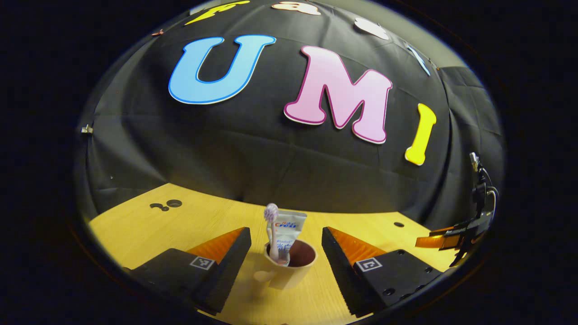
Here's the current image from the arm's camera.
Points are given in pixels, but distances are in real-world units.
How far is the spot at <372, 120> from the spot at <308, 273>? About 49.3 cm.
In this image, which is closer: the spot at <283, 63> or the spot at <308, 273>? The spot at <308, 273>.
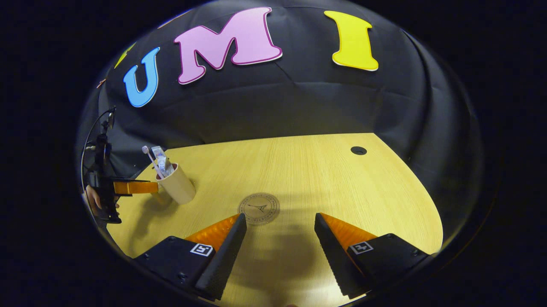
How far is the spot at <348, 128> from the spot at <208, 119>? About 54.7 cm.
In this image, which is closer: the spot at <290, 187> or the spot at <348, 128>? The spot at <290, 187>.
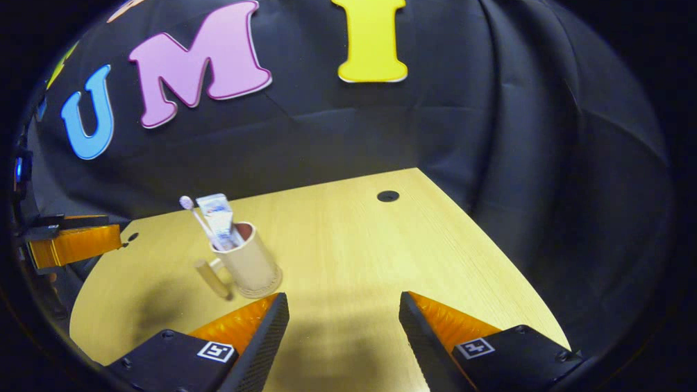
How far is the spot at <373, 299> from the spot at <509, 282>? About 22.0 cm.
In this image, which is closer: the spot at <509, 282> or the spot at <157, 106>? The spot at <509, 282>.
